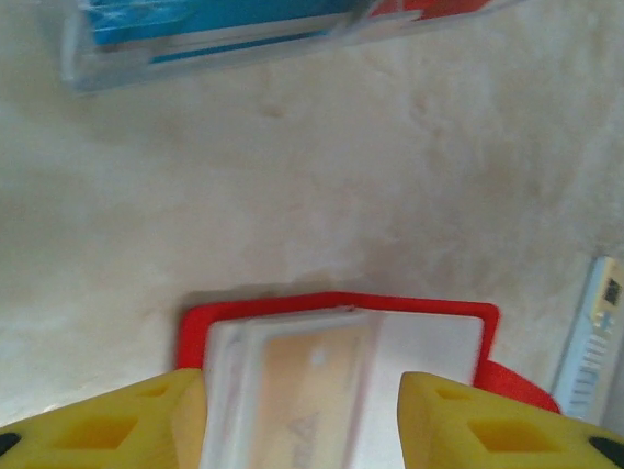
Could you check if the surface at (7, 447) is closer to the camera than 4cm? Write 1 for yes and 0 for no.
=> 0
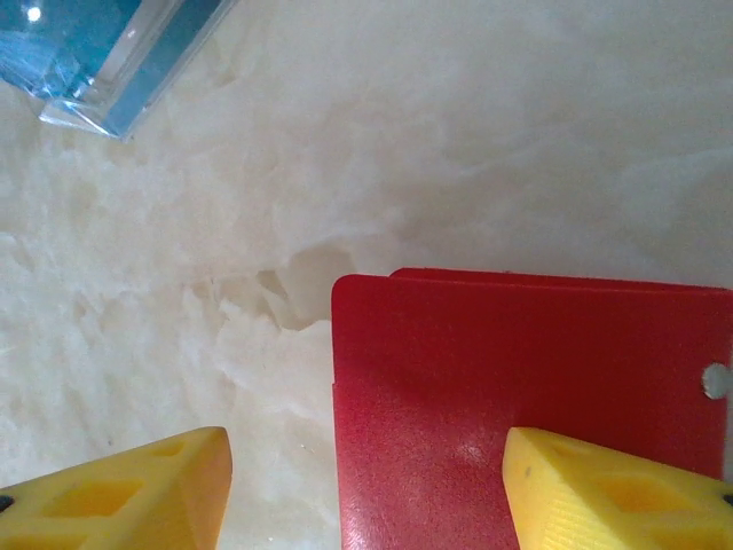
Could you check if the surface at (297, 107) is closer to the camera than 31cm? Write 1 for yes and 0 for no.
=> 1
